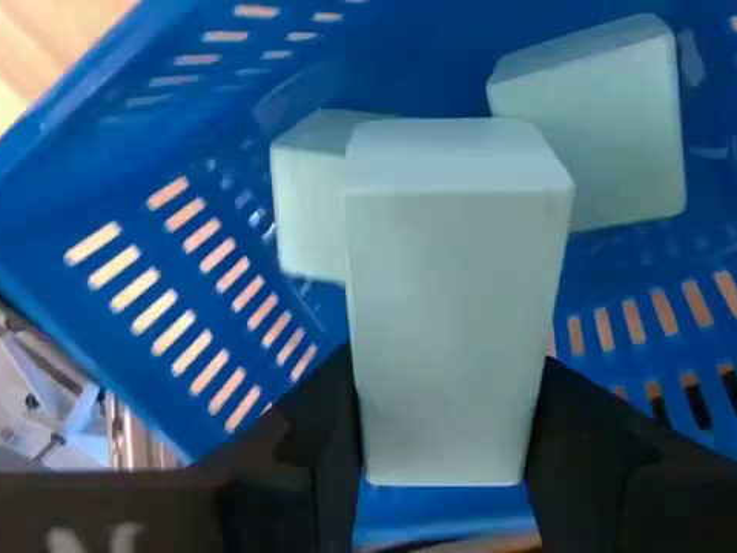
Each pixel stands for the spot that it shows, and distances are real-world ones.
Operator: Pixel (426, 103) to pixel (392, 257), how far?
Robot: 8.4 cm
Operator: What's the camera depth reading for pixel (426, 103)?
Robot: 13.8 cm
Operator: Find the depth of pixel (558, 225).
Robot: 6.4 cm
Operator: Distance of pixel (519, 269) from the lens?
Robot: 6.8 cm
